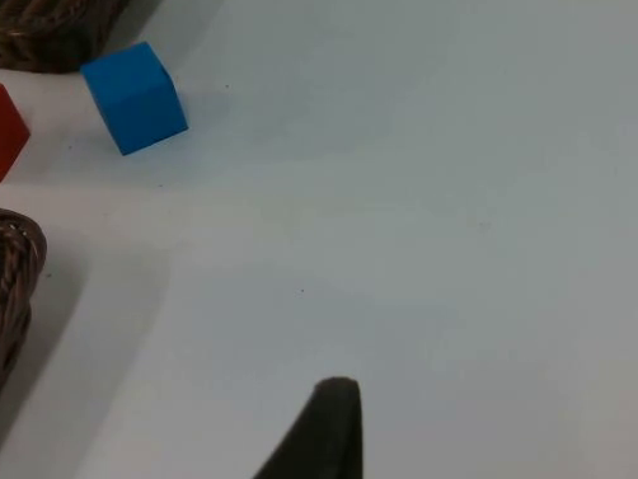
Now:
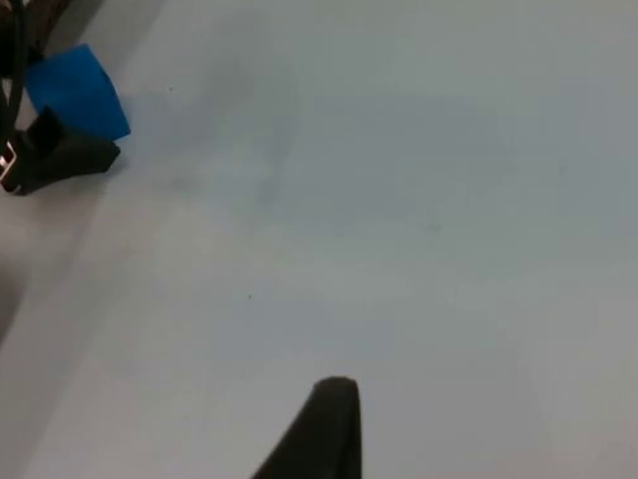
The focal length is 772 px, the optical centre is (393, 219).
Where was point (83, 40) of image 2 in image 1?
[142, 37]
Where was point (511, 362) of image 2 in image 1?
[560, 364]
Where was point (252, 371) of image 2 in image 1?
[302, 365]
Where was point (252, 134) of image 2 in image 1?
[304, 131]
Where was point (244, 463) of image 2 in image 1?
hidden
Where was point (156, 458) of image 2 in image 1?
[210, 446]
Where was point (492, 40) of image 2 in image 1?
[544, 39]
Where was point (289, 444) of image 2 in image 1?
on the gripper
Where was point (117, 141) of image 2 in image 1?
[174, 137]
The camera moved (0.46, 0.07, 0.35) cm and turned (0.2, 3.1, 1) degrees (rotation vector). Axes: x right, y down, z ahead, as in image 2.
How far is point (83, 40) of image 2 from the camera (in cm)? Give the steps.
Match in image 1: (142, 37)
Lens distortion: small
Without the rotation = (142, 37) rotated by (-0.2, -3.1, -1) degrees = (92, 41)
Parallax in x = 92 - 83 = 9 px, too small to triangulate
Depth ≈ 62.3 cm
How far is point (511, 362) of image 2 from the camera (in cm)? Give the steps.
Match in image 1: (560, 364)
Lens distortion: small
Without the rotation = (560, 364) rotated by (-0.2, -3.1, -1) degrees = (519, 363)
Parallax in x = 519 - 511 = 8 px, too small to triangulate
Depth ≈ 42.8 cm
